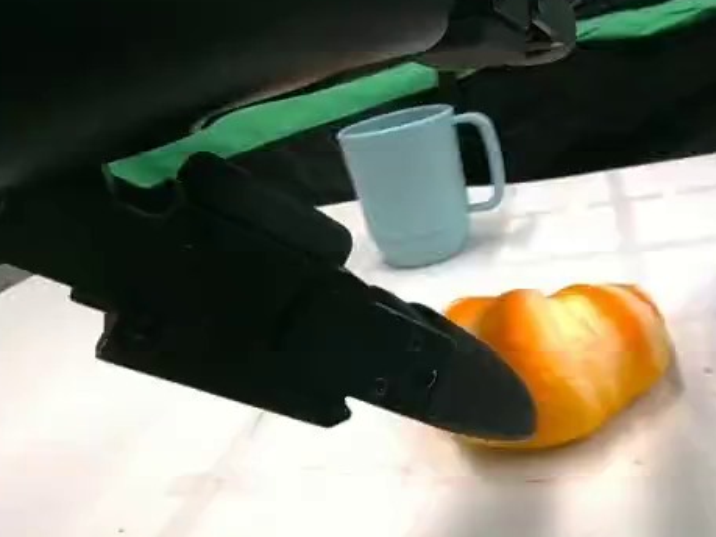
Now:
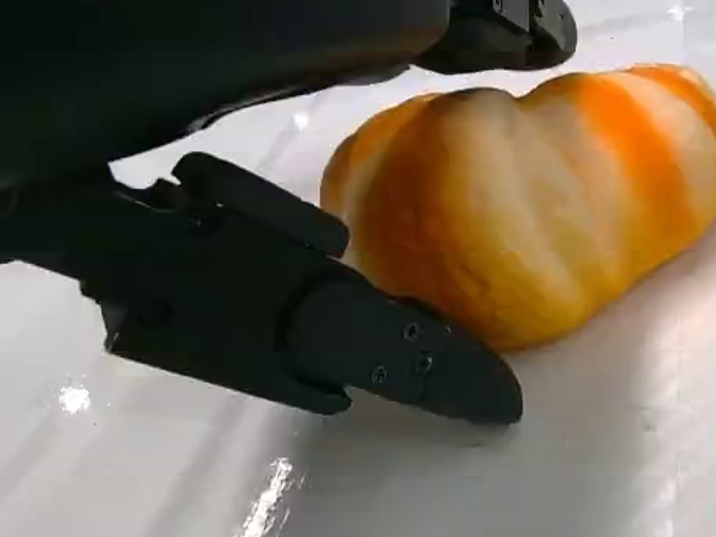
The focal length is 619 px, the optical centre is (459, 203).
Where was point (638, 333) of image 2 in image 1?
[625, 421]
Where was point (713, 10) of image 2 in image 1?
[639, 252]
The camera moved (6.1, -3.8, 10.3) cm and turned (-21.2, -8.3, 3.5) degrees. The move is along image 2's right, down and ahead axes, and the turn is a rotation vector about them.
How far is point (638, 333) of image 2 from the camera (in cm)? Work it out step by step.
In image 1: (625, 421)
Lens distortion: small
With the camera's turn undone = (625, 421) rotated by (21.2, 8.3, -3.5) degrees = (720, 175)
Parallax in y = 175 - 333 = -158 px
Pixels from centre = 175 - 203 = -28 px
Depth = (focal length × move down - pixels from centre × move ahead) / parallax = (619 × (-3.8) - (-28) × 10.3) / (-158) = (-2352.2 - (-288.4)) / (-158) = -2063.8 / (-158) = 13.1 cm
